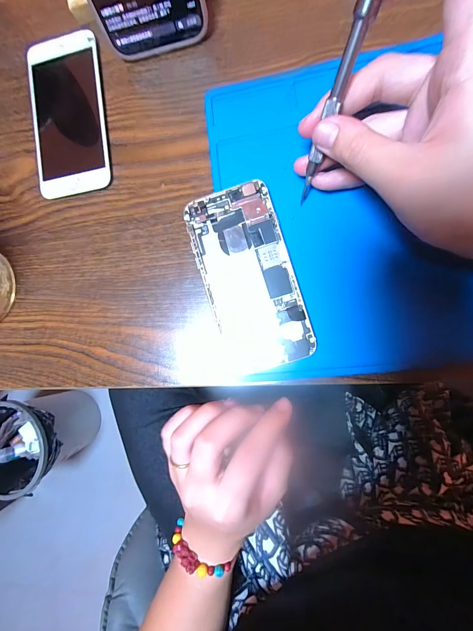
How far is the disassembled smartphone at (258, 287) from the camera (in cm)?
22.3
